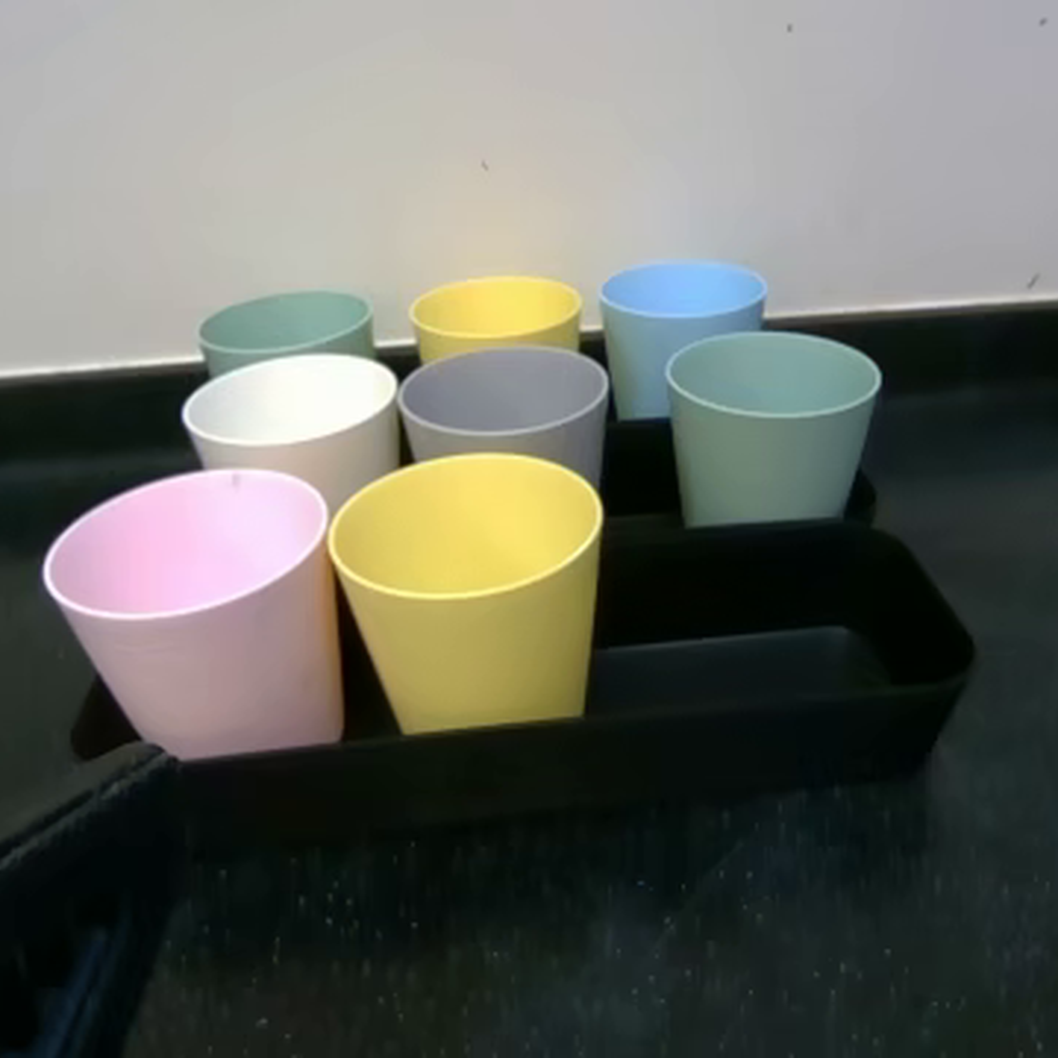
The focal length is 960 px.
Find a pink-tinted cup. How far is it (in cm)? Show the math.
Location: (186, 568)
Opposite edges: (181, 476), (202, 757)
Span in the image = √((202 − 181)² + (757 − 476)²) = 282 px
True span ≈ 8.4 cm
Depth = focal length × true span / span in the image = 960 × 8.4 / 282 = 28.6 cm
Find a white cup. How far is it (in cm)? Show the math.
Location: (292, 409)
Opposite edges: (186, 432), (398, 432)
Span in the image = 398 − 186 = 212 px
True span ≈ 7.4 cm
Depth = focal length × true span / span in the image = 960 × 7.4 / 212 = 33.5 cm
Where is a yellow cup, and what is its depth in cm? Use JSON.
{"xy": [468, 533], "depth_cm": 29.9}
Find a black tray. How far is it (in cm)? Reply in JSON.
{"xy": [780, 665], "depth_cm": 33.4}
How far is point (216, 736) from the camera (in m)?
0.254
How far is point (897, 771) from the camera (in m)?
0.286
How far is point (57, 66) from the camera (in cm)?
39.8
